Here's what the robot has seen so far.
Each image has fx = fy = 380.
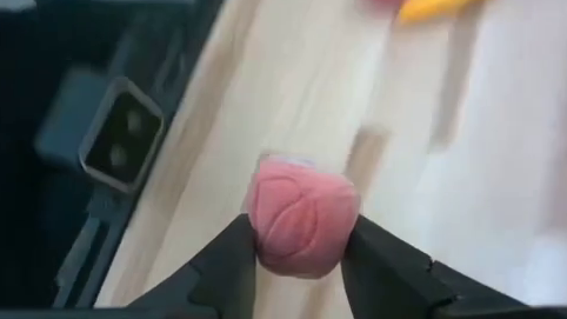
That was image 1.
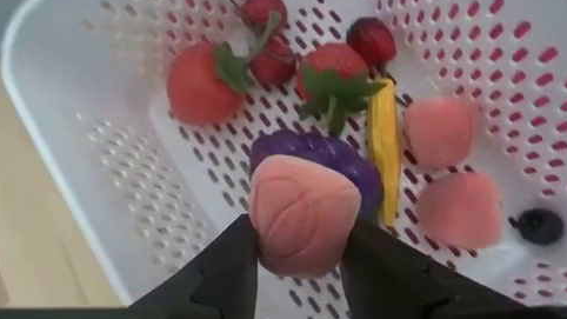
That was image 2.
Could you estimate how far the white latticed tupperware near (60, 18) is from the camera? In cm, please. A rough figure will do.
Somewhere near 14 cm.
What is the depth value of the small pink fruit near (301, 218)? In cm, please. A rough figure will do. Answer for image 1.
The camera is 9 cm from the small pink fruit near (301, 218).
